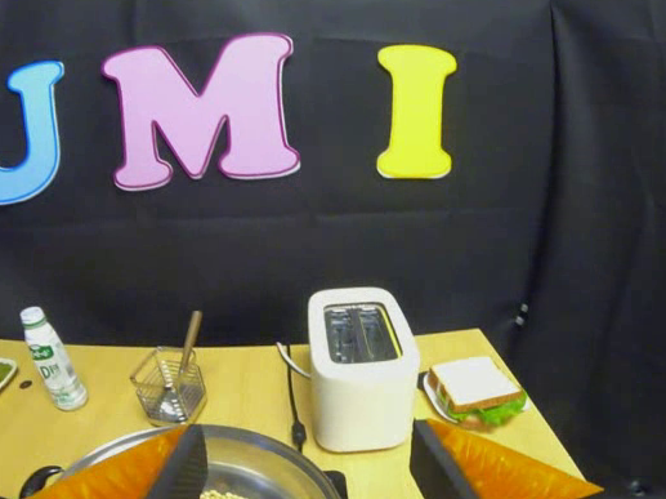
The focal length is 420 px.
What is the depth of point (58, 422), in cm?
53.8
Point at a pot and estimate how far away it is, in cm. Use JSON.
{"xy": [302, 497], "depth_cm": 32.2}
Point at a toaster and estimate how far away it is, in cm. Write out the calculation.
Pixel: (361, 368)
Opposite edges: (308, 371), (419, 369)
Size in the image = √((419 - 308)² + (371 - 369)²) = 111 px
Actual size ≈ 12.4 cm
Distance from the camera = focal length × actual size / size in the image = 420 × 12.4 / 111 = 46.9 cm
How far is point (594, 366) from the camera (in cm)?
76.3
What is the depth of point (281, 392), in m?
0.637
